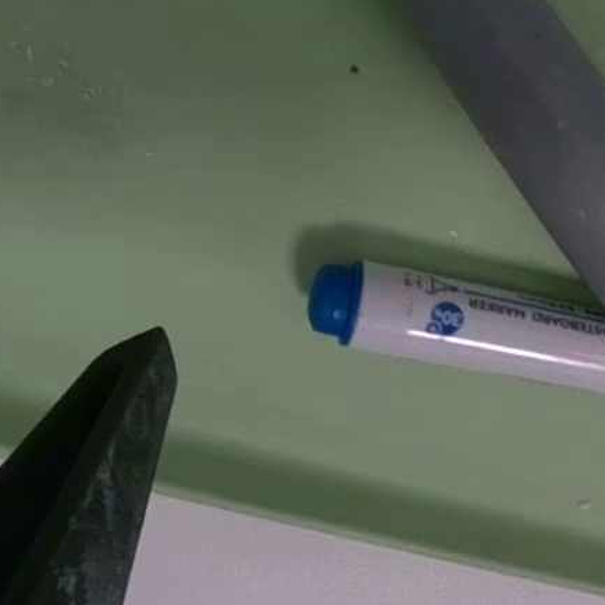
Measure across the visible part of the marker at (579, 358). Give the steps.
Actual size ~ 1.5 cm
Edges: (574, 387), (589, 309)
Size in the image = sqrt((589 - 574)**2 + (387 - 309)**2) = 79 px
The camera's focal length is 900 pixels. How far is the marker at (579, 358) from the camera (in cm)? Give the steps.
Depth = focal length * actual size / size in the image = 900 * 1.5 / 79 = 17.1 cm
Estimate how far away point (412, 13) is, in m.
0.140
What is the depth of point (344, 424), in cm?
18.8
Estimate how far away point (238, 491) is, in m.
0.184
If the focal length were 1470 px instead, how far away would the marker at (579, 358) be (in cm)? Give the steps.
Depth = focal length * actual size / size in the image = 1470 * 1.5 / 79 = 27.9 cm
